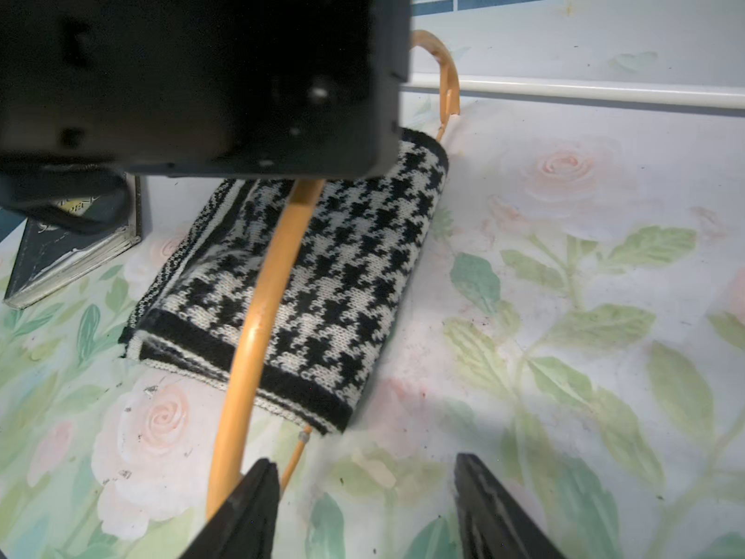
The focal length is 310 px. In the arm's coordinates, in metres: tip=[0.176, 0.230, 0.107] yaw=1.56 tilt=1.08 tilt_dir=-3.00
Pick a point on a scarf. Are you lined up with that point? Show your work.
Scarf: at (342, 270)
Where the gripper would land if lowered vertically: (407, 493)
Gap right in the image ≈ -0.027 m
Gap up in the image ≈ 0.115 m
Image right, in the arm's axes = (cos(yaw), sin(yaw)) = (cos(1.56), sin(1.56)) = (0.011, 1.000)
Image up, in the arm's axes = (-sin(yaw), cos(yaw)) = (-1.000, 0.011)
Move = gap right · image right + gap up · image up = -0.027 · (0.011, 1.000) + 0.115 · (-1.000, 0.011) = (-0.115, -0.026) m
Goal = tip + move = (0.176, 0.230) + (-0.115, -0.026) = (0.061, 0.204) m
Distance to move = √((-0.115)² + (-0.026)²) = 0.118 m
Lined up (within 0.02 m)? 0.118 ≥ 0.02, so no
